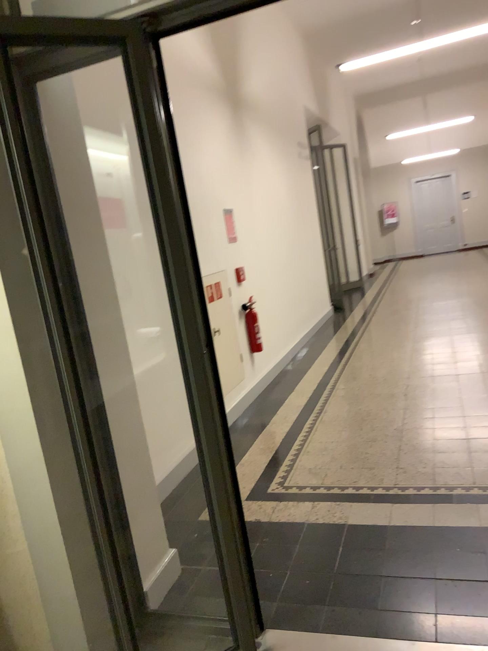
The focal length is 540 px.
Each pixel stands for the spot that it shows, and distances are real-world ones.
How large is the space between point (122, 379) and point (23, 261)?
0.49m

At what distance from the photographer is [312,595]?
7.03 feet

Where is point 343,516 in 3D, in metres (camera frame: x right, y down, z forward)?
(0.50, 0.99, 2.69)

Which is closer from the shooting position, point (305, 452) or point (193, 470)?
point (193, 470)

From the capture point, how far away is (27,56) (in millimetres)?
1457

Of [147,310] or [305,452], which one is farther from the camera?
[305,452]

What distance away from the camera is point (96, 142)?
1.58 m

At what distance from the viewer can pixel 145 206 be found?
164 centimetres

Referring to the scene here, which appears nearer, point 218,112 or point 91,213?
point 91,213

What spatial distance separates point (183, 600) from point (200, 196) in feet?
10.3

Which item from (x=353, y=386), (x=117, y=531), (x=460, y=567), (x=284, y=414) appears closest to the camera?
(x=117, y=531)

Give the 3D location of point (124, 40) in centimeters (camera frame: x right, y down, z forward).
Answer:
(-34, -79, 154)

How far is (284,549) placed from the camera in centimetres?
249

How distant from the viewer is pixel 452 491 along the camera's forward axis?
2.77 metres

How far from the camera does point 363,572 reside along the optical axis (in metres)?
2.24

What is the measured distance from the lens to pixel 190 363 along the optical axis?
1.71 meters

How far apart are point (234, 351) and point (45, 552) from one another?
2.95 metres

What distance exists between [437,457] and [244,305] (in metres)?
2.29

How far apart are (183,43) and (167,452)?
3312 millimetres

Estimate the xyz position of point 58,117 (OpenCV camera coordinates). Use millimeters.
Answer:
(-515, -562, 1511)

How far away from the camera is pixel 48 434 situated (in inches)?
71.6

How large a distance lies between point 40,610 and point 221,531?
0.59m

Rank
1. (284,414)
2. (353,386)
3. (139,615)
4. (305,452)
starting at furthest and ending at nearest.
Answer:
(353,386), (284,414), (305,452), (139,615)
